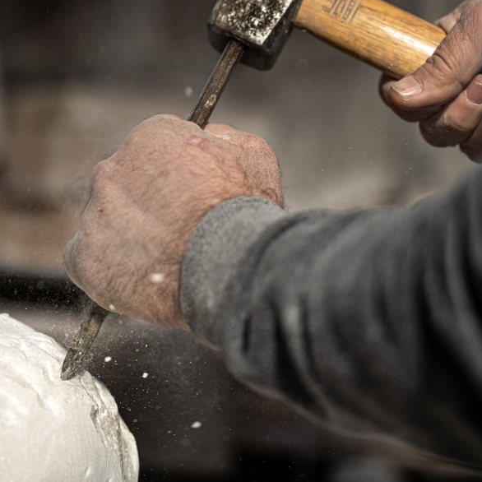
Measured from the camera, the wooden hammer handle is 47 cm away.
The 3D distance between the wooden hammer handle located at (366, 27) and the gray sweatshirt cuff located at (220, 258) comes to 21 cm.
Of the spot at pixel (155, 239) and the spot at pixel (400, 53), the one nearer the lens is the spot at pixel (155, 239).
From where the picture was taken, the gray sweatshirt cuff located at (220, 258) is about 35 cm away.
Of the spot at pixel (330, 0) and the spot at pixel (238, 278), the camera is farther from the spot at pixel (330, 0).
The estimated distance from the spot at pixel (238, 278) to the spot at pixel (400, 53) is 22 cm.
The real-world distance between the spot at pixel (330, 0) and the spot at pixel (155, 239) is approximately 22 cm.
